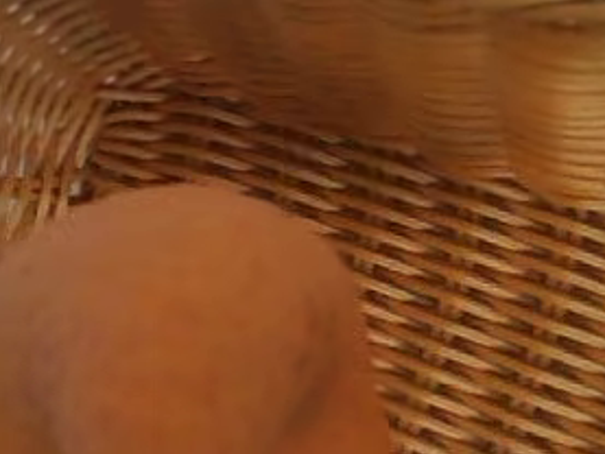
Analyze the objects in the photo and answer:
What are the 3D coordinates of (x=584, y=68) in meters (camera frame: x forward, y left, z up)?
(0.190, -0.045, 0.025)

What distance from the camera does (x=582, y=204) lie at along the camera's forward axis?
0.242 metres

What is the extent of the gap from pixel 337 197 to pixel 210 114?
0.121 feet

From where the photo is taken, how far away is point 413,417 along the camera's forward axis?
246mm

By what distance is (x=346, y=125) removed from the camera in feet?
0.828

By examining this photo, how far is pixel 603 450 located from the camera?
0.239 meters

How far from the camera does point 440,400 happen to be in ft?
0.805

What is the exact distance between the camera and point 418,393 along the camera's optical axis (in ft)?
0.809

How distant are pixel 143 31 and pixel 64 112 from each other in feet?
0.106

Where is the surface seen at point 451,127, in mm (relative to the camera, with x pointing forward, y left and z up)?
(233, -29, 20)

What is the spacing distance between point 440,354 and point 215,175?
2.61 inches

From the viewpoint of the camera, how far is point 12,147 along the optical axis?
257 millimetres

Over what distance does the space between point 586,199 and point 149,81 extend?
0.103 m

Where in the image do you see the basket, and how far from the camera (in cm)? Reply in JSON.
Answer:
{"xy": [582, 14], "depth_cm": 17.5}

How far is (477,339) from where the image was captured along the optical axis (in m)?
0.245

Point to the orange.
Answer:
[153,363]
